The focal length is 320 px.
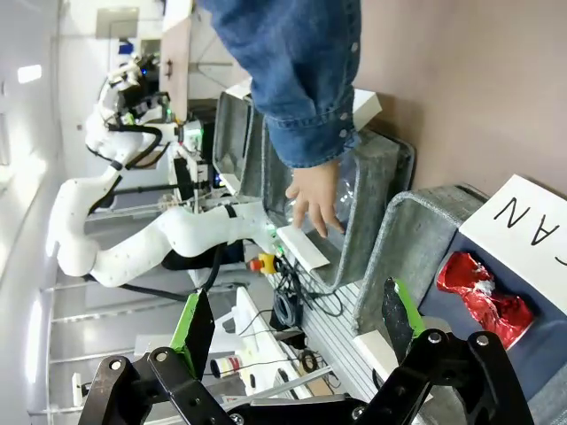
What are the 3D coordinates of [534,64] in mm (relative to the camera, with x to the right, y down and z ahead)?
(231, -142, 194)

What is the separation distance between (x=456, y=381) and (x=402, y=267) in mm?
281

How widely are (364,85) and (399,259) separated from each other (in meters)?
0.256

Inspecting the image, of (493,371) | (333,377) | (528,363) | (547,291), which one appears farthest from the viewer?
(333,377)

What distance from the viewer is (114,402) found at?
2.94 inches

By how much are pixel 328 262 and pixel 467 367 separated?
43.1cm

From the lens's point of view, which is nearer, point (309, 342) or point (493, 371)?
point (493, 371)

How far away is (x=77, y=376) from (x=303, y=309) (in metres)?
0.687

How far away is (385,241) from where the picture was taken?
31.6 centimetres

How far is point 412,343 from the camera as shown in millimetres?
102

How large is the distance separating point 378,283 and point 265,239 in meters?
0.729

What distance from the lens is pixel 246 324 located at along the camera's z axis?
4.085 ft

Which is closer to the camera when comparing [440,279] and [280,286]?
[440,279]

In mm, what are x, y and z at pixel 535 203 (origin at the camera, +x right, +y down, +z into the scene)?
(194, -14, 187)

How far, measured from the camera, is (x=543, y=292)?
152mm

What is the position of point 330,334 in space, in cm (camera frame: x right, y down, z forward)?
(14.6, 30.6, 84.1)

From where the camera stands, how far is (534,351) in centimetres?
22.6

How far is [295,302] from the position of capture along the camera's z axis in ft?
3.362

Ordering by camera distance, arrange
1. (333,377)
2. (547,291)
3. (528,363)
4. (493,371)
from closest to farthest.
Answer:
(493,371) < (547,291) < (528,363) < (333,377)

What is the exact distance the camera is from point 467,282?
26.9cm

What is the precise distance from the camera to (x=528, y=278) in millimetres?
164

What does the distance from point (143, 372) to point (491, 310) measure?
284 mm

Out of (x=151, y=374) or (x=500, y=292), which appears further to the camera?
(x=500, y=292)
